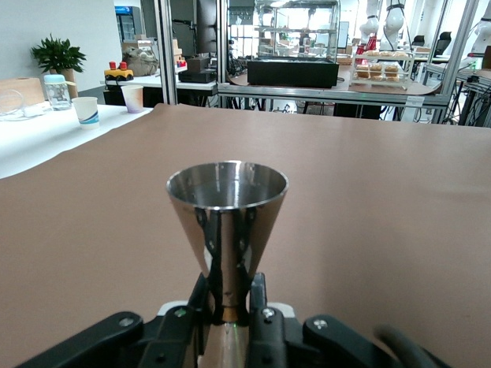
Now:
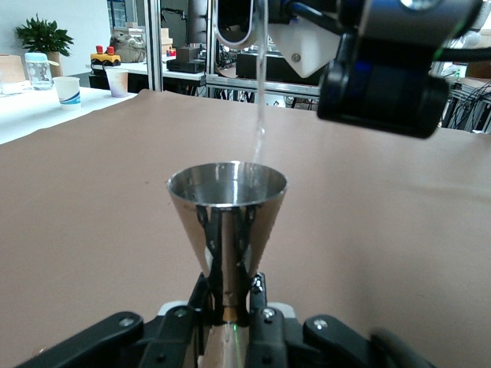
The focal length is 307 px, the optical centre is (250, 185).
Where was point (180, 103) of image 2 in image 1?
[196, 116]
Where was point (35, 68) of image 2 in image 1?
[54, 89]
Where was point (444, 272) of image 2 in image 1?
[487, 287]
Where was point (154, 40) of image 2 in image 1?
[167, 53]
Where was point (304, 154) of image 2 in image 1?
[325, 163]
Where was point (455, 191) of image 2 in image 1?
[487, 195]
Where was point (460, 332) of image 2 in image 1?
out of view
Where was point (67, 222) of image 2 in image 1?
[98, 248]
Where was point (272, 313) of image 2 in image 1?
on the gripper
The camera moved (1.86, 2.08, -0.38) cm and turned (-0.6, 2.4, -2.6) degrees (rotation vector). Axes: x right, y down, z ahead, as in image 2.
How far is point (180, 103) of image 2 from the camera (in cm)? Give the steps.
Same point in image 1: (196, 116)
Lens distortion: small
With the camera's turn undone = (196, 116) rotated by (0.6, -2.4, 2.6) degrees = (186, 109)
Shift in x = 186 - 180 = 6 px, too small to triangulate
Estimated depth ≈ 101.8 cm
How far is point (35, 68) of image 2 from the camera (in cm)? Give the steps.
Same point in image 1: (54, 89)
Lens distortion: small
With the camera's turn undone = (54, 89) rotated by (0.6, -2.4, 2.6) degrees = (39, 73)
Shift in y = 73 - 68 = 5 px, too small to triangulate
Estimated depth ≈ 105.6 cm
